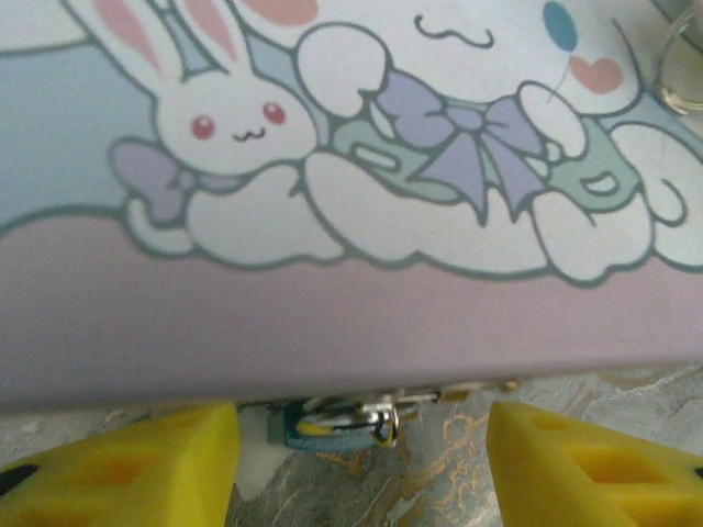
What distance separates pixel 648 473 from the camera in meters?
0.064

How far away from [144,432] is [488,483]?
3.48 inches

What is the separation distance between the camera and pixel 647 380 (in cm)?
14.3

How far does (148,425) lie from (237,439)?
0.073 feet

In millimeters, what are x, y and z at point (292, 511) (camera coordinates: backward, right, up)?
(-98, -13, -57)

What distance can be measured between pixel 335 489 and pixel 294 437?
0.84 inches

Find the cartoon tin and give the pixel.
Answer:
[331,165]

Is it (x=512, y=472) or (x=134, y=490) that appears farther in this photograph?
(x=512, y=472)

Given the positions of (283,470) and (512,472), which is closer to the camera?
(512,472)

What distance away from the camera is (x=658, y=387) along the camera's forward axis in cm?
14.4

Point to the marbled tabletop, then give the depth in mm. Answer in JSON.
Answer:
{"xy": [439, 472], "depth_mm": 111}

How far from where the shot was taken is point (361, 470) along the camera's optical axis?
105 millimetres

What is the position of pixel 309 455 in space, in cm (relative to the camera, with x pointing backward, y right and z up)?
(-10.2, -1.0, -4.6)

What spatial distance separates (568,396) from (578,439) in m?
0.067

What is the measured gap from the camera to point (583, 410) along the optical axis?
131 mm

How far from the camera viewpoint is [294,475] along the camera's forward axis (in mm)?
100

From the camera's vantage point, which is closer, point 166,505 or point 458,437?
point 166,505

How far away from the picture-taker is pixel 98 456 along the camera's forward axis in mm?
69

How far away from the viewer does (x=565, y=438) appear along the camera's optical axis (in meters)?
0.072
